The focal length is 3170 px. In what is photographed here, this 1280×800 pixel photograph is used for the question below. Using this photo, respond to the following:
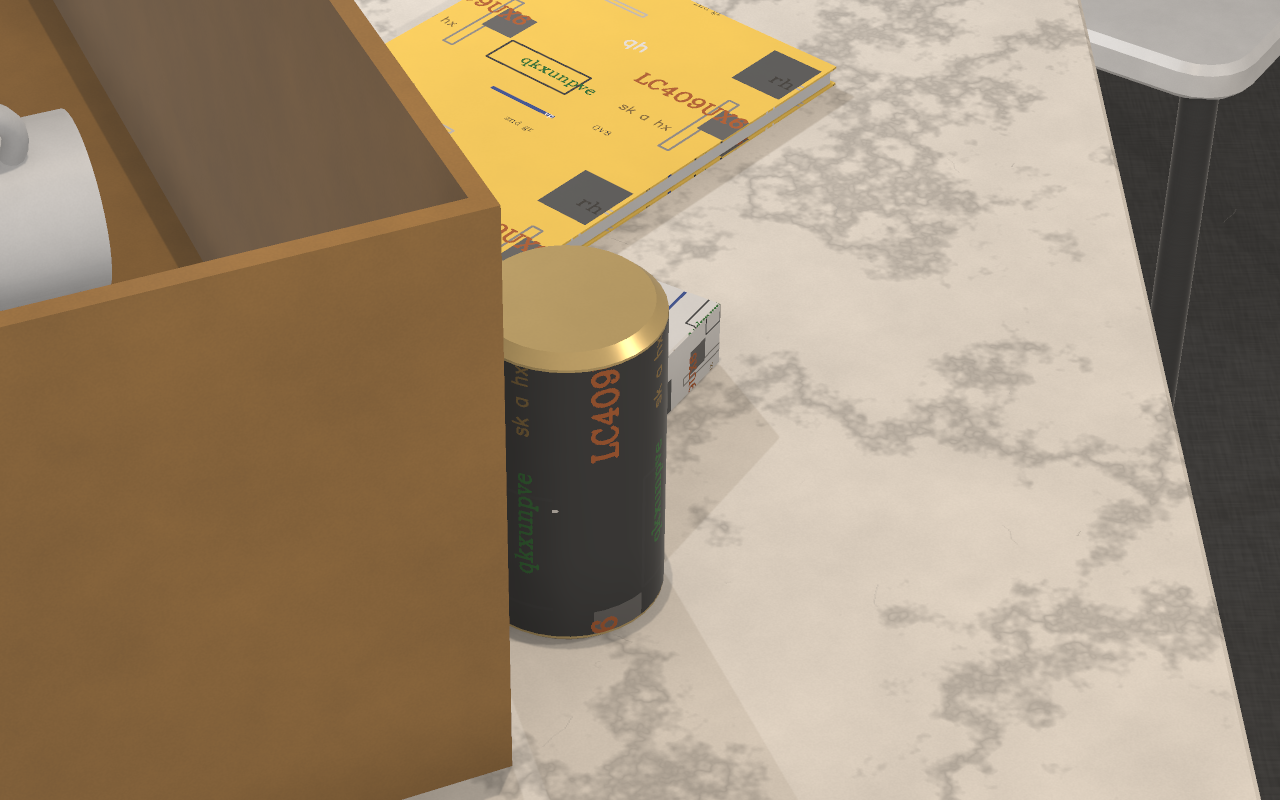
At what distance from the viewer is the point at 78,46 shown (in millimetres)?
1353

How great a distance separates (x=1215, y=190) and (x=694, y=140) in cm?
173.4

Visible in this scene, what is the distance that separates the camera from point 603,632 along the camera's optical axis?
1065 millimetres

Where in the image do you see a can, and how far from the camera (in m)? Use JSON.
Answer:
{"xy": [583, 439], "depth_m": 1.010}

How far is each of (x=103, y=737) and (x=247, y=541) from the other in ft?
0.254

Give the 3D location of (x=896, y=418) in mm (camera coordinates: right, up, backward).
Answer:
(94, -7, -1164)

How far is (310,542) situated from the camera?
3.048 ft

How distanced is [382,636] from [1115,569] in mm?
279

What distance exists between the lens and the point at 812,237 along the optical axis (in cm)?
125.4

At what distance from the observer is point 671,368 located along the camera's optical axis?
115.3 centimetres

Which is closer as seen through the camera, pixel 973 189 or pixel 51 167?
pixel 51 167

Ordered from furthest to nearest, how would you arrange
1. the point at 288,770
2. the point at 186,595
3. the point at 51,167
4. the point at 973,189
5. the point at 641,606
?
the point at 973,189 → the point at 51,167 → the point at 641,606 → the point at 288,770 → the point at 186,595

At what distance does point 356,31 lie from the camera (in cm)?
95.6

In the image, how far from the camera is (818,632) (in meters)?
1.073

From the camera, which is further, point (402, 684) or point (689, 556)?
point (689, 556)

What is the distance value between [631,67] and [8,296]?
0.300 metres

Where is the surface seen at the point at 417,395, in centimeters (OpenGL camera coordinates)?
(-6.4, 0.1, -91.3)

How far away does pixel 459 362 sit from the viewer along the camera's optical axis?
912 mm
